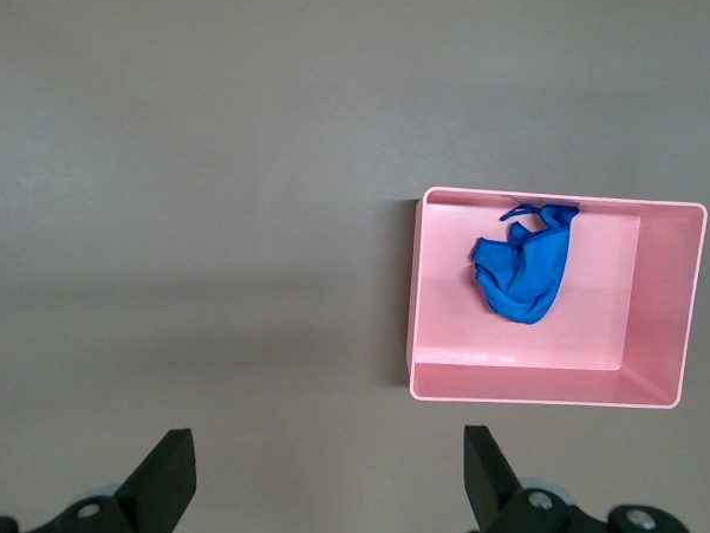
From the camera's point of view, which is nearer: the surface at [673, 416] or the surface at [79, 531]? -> surface at [79, 531]
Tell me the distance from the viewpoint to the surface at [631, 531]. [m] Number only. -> 0.091
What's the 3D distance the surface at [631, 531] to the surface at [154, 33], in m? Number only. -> 0.653
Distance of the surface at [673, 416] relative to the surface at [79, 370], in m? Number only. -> 0.830
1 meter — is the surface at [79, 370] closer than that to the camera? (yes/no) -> Yes.
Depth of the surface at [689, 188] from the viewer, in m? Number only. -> 0.599
